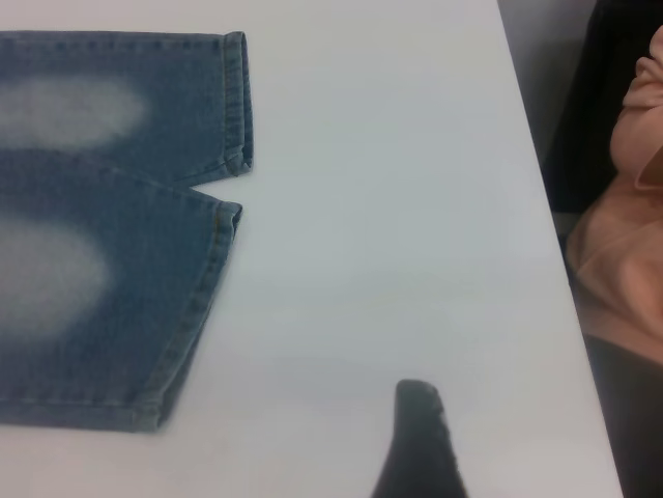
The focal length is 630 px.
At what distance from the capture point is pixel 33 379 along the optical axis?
0.430 metres

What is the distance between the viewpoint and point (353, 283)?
0.473 m

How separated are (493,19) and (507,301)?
1.107 ft

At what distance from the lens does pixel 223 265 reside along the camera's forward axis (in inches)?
18.92

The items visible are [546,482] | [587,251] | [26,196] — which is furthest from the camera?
[587,251]

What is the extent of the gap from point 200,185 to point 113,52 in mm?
198

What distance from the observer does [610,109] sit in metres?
0.924

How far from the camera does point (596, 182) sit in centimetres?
102.0

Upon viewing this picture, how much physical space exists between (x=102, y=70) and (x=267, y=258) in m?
0.277

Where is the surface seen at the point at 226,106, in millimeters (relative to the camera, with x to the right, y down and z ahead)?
(-92, -137, 583)

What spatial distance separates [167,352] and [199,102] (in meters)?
0.255

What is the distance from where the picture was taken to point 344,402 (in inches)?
16.59

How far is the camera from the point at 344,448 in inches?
15.92

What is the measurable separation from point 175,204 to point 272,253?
0.093m

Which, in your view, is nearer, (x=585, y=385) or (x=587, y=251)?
(x=585, y=385)

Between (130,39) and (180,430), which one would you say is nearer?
(180,430)

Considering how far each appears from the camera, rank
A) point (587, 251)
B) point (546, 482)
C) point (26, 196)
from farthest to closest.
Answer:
point (587, 251) → point (26, 196) → point (546, 482)

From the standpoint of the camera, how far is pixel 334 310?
1.508 feet

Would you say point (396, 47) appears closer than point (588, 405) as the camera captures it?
No

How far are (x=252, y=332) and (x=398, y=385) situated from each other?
4.30 inches

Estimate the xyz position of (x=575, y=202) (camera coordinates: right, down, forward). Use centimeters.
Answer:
(41.9, -8.7, 106.7)

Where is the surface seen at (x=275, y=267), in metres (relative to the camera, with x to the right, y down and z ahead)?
(-0.039, 0.010, 0.481)

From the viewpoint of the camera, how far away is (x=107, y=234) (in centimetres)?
49.5
